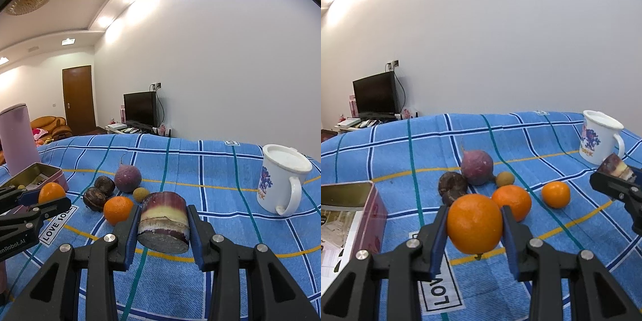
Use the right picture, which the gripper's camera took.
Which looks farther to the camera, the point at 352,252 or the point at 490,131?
the point at 490,131

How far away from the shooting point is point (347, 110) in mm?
2019

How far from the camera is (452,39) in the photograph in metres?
1.141

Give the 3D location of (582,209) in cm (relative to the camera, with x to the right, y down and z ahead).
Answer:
(14.3, 6.7, 20.5)

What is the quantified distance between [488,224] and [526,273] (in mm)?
37

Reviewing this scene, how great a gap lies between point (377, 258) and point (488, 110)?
4.481 ft

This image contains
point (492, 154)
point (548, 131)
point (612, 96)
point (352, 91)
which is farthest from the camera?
point (352, 91)

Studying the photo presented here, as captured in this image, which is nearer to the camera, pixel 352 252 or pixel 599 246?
pixel 352 252

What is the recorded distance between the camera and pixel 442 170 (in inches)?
10.60

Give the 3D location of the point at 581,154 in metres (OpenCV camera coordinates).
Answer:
(0.225, -0.016, 0.342)

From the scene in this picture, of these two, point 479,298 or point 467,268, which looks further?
point 467,268

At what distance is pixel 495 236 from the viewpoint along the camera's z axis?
9.4cm

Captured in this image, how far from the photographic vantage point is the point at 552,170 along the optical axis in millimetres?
286

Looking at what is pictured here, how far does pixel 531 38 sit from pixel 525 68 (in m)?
0.243

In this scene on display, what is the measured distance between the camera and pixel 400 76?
4.788ft

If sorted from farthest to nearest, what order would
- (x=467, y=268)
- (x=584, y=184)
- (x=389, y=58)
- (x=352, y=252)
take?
(x=389, y=58)
(x=584, y=184)
(x=467, y=268)
(x=352, y=252)

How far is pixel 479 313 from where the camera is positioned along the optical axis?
9.9 centimetres

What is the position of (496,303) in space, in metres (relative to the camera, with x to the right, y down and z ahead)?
(0.014, 0.120, 0.108)

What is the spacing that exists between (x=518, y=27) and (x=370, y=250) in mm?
1384

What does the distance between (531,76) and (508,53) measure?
0.762ft

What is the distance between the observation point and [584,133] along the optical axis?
318 millimetres

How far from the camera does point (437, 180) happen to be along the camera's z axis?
0.249 metres

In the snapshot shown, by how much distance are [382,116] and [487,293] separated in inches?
74.27
